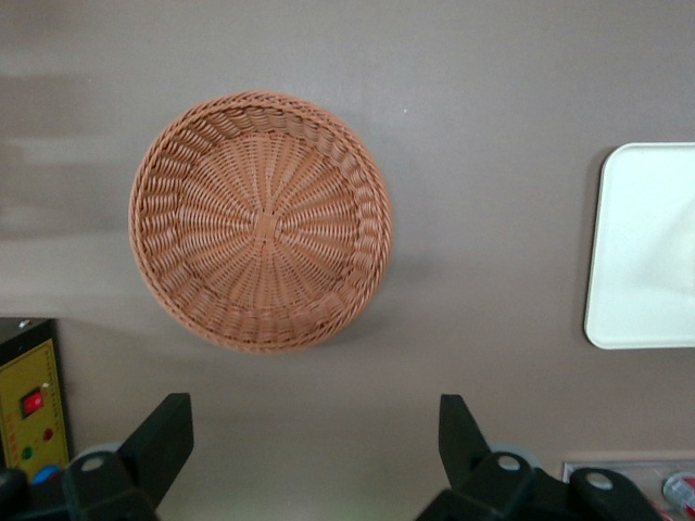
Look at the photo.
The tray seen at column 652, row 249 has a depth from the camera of 0.542 metres.
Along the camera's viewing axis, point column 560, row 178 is 0.520 metres out.
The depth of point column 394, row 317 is 0.552 metres.
